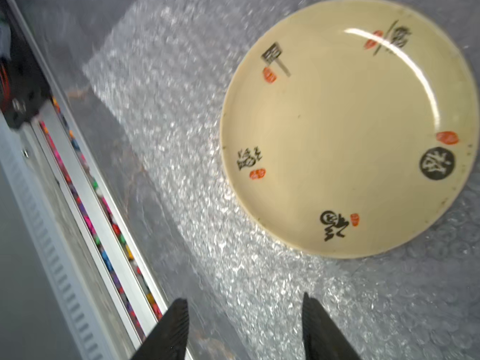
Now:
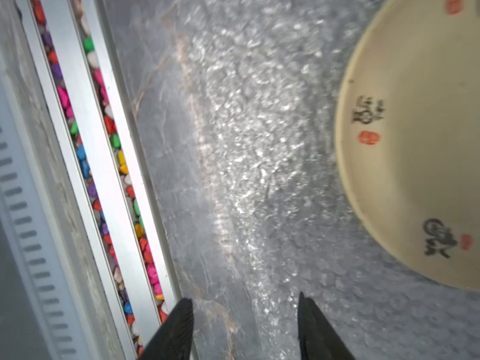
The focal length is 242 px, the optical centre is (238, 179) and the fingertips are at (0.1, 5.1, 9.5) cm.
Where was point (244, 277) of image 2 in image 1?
[224, 309]
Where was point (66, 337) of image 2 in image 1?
out of view
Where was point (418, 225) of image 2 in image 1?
[317, 220]
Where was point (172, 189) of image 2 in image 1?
[160, 258]
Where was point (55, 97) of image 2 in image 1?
[83, 224]
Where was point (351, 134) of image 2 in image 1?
[243, 177]
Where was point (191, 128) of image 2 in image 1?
[159, 212]
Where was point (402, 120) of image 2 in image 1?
[275, 153]
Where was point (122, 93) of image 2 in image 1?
[118, 206]
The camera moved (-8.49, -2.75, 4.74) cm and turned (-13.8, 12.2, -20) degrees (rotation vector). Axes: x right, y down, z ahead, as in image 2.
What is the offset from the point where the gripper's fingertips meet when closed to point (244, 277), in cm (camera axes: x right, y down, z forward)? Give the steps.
In image 1: (224, 309)
Lens distortion: small
Corrected for the turn = (224, 309) rotated by (13.8, -12.2, 20) degrees = (142, 226)
Shift in x = 142 - 244 = -102 px
Pixels from centre = 142 - 238 = -96 px
Depth = (focal length · move right - pixels from centre · move ahead) / shift = (242 · (-8.49) - (-96) · 4.74) / (-102) = (-2054.58 - (-455.04)) / (-102) = -1599.54 / (-102) = 15.7 cm
Right of the camera ≈ 0.3 cm
Down from the camera ≈ 5.9 cm
From the fingertips = (right, down, depth) - fingertips = (0.3, 5.9, 15.7) - (0.1, 5.1, 9.5) = (0.2, 0.8, 6.2) cm
Is that point where the fingertips would close? no
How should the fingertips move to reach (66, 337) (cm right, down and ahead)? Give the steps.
In image 1: out of view, so can't triangulate
Depth ≈ 19.6 cm
Right of the camera ≈ -14.0 cm
Down from the camera ≈ 12.0 cm
From the fingertips = (right, down, depth) - fingertips = (-14.0, 12.0, 19.6) - (0.1, 5.1, 9.5) = (-14.1, 6.9, 10.1) cm
Is that point where the fingertips would close? no
